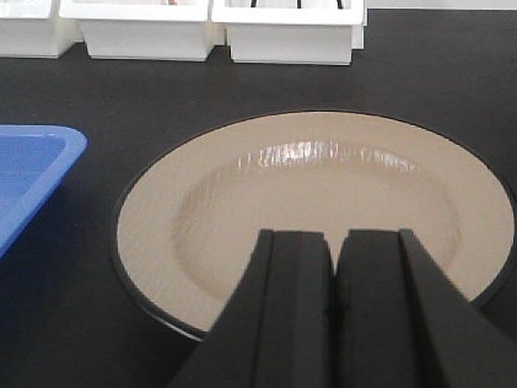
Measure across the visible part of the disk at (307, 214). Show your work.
Actual size ≈ 21.6 cm
Edge pixels: (115, 237), (504, 191)
Size in pixels = √((504 - 115)² + (237 - 191)²) = 392 px
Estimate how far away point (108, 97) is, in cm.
58.1
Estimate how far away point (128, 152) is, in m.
0.490
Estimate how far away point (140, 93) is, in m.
0.589
